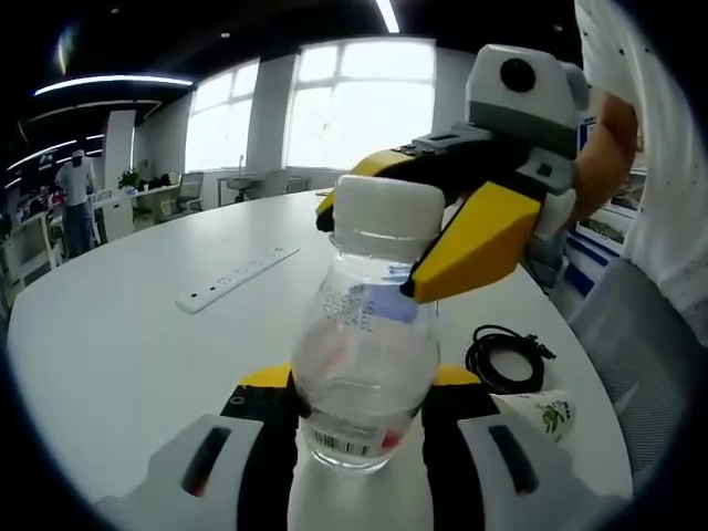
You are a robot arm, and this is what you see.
### Which fits the blank to make this true, closer to or farther from: 'the white power strip is ___ the camera than the white cap at [387, 218]'?
farther from

### To slide the white power strip until it touches the white cap at [387, 218], which way, left or right, must the white power strip be pushed as seen in the image?
right

### If a depth cutoff kept only the closer of the white cap at [387, 218] and the white power strip, would the white cap at [387, 218] be cut out?
no

### Were the white cap at [387, 218] swapped with the white power strip, would the white cap at [387, 218] move toward the left side of the frame?
yes

